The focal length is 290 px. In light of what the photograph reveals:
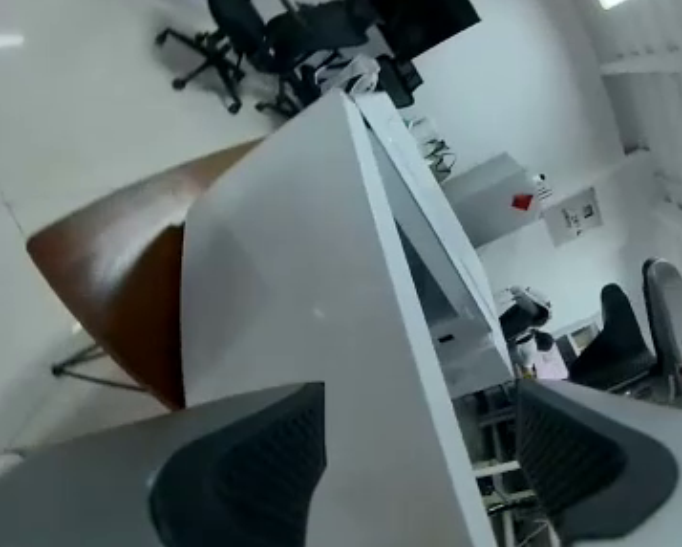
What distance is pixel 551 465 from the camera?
0.190ft

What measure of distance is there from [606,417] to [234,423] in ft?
0.265

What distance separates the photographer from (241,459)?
2.26 inches

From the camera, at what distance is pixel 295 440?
7.6cm

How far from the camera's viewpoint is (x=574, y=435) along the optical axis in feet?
0.158

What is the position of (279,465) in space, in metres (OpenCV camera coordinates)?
(-0.018, 0.049, 0.070)

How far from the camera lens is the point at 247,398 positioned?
7.6cm

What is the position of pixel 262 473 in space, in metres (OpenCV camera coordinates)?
(-0.021, 0.047, 0.064)

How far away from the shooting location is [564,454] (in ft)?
0.170

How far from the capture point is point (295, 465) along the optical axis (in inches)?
3.01

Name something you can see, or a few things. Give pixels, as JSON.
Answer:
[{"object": "door", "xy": [319, 324]}]

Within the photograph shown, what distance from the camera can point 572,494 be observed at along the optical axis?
0.159ft
